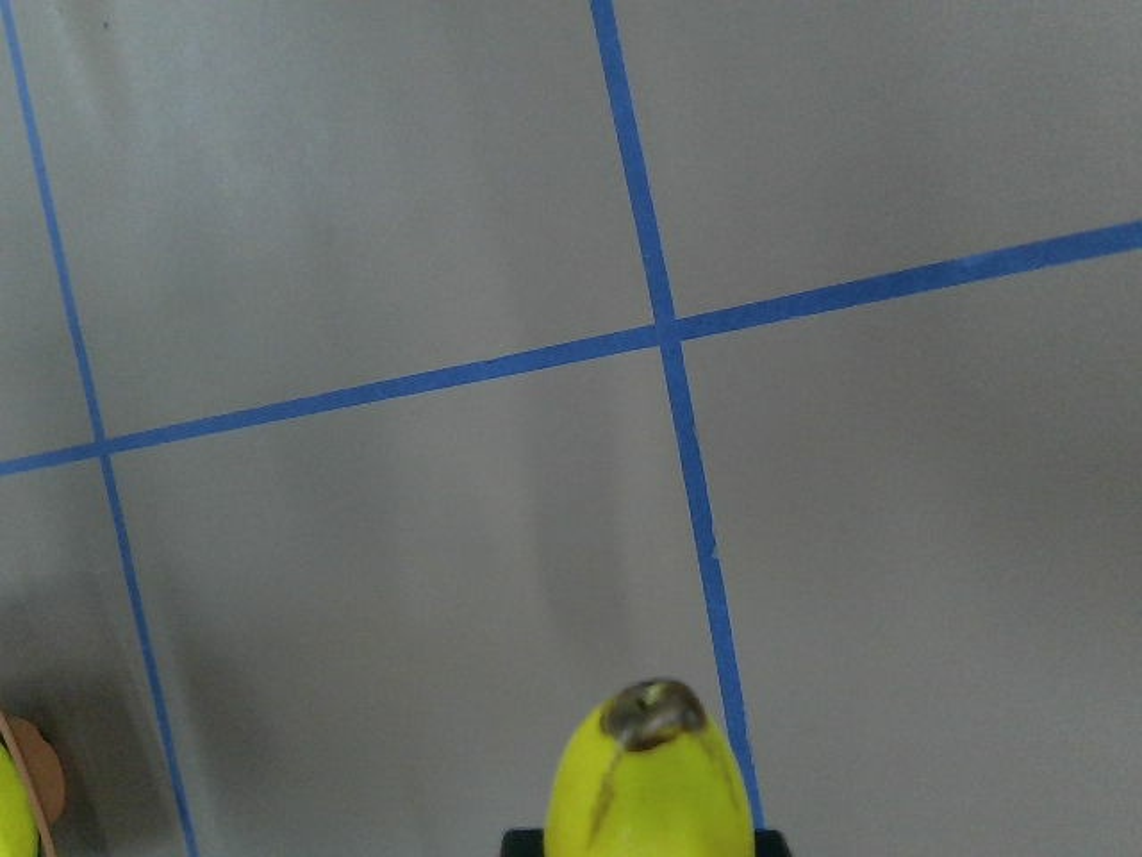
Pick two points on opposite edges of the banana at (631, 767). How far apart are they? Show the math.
Physical span ≈ 2.9 cm
Endpoints: (559, 767), (737, 767)
Span in the image = 737 - 559 = 178 px
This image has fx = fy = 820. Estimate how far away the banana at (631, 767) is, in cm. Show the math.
Distance from the camera = focal length · physical span / span in the image = 820 · 2.9 / 178 = 13.4 cm
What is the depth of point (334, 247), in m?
0.45
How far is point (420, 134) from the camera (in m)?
0.41
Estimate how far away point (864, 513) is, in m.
0.35
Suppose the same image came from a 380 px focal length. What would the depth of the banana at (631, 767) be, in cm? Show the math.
Distance from the camera = focal length · physical span / span in the image = 380 · 2.9 / 178 = 6.2 cm
